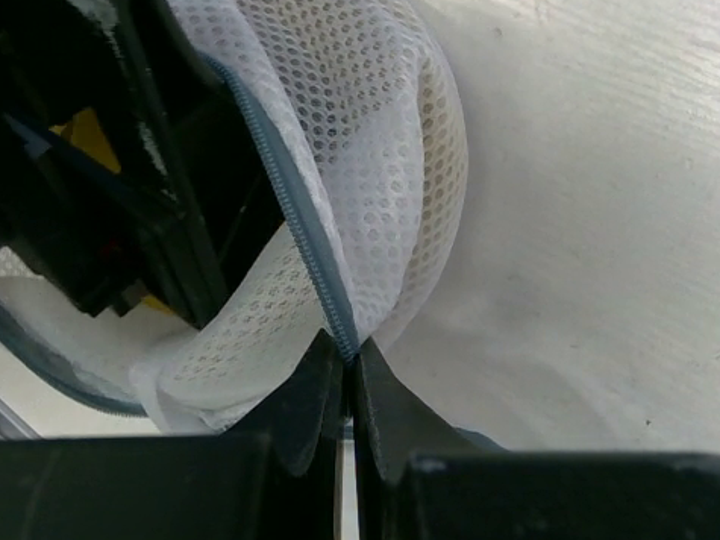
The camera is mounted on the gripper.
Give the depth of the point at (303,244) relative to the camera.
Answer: 12.0 centimetres
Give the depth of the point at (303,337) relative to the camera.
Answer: 15.1 centimetres
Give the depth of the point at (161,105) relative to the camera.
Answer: 10.4 centimetres
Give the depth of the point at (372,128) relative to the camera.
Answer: 14.7 centimetres
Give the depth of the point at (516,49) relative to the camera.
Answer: 18.8 centimetres
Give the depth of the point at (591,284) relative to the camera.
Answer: 19.1 centimetres
